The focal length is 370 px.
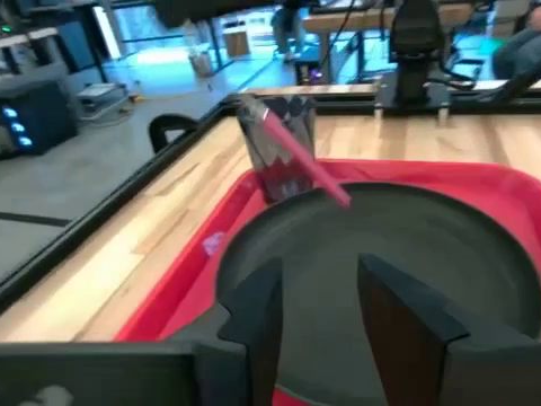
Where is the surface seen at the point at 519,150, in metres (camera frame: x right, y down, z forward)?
(0.339, -0.072, 0.482)

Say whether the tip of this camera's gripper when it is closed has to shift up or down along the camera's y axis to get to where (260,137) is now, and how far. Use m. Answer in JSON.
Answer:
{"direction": "up", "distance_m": 0.093}

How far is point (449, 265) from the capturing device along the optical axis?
1.023 feet

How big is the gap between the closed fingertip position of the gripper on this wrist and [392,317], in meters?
0.03

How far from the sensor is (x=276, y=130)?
1.240 feet

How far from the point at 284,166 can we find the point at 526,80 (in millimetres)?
440

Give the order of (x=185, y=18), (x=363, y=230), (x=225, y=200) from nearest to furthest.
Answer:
(x=185, y=18)
(x=363, y=230)
(x=225, y=200)

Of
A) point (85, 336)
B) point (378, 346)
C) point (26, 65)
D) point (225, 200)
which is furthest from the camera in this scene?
point (26, 65)

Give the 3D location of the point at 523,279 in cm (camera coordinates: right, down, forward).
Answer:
(19.1, 5.7, 26.5)

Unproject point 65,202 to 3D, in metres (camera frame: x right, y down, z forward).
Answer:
(-1.300, -0.003, 2.363)

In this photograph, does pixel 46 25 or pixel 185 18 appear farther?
pixel 46 25

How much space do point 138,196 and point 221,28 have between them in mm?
4542

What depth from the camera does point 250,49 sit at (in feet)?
15.10

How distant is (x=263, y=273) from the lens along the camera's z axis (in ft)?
0.30

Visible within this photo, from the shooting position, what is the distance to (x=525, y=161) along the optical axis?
45.5 cm

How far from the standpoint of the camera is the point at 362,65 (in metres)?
2.58

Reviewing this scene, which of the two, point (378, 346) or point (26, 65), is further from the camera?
point (26, 65)

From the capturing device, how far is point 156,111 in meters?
3.68

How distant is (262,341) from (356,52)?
301.6cm

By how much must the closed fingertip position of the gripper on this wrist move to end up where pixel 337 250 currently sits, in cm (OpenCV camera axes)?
(5.1, 2.6, 24.4)

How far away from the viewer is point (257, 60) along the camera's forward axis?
453.0 centimetres

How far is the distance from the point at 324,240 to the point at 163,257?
174 millimetres

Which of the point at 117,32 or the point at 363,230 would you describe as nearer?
the point at 363,230

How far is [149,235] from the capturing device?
439 millimetres

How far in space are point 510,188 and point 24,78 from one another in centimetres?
391.1

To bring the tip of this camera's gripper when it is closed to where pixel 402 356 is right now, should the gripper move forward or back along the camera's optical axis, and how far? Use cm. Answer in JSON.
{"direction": "back", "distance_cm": 3.6}

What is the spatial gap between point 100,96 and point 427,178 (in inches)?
156.36
